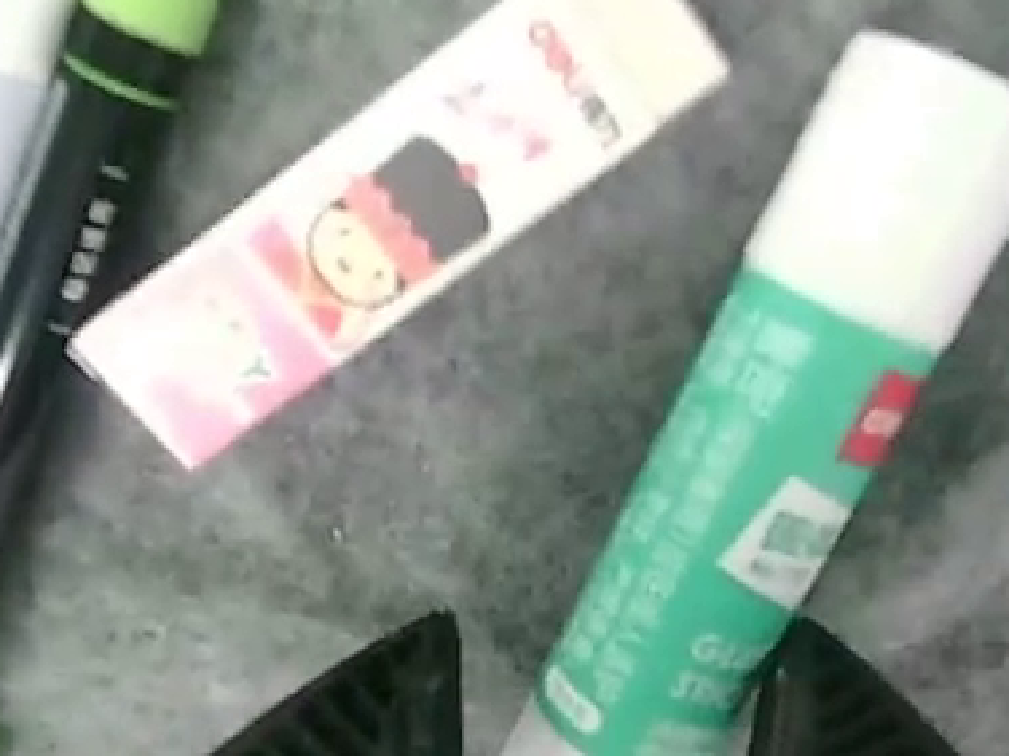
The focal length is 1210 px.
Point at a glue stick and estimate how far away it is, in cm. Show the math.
Position in the image: (776, 443)
Edge pixels: (668, 416), (852, 508)
Size in pixels = √((852 - 668)² + (508 - 416)²) = 206 px
True size ≈ 1.9 cm
Distance = focal length × true size / size in pixels = 1210 × 1.9 / 206 = 11.2 cm
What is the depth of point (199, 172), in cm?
11.4
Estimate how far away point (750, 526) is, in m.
0.108
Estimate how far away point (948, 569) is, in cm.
12.9
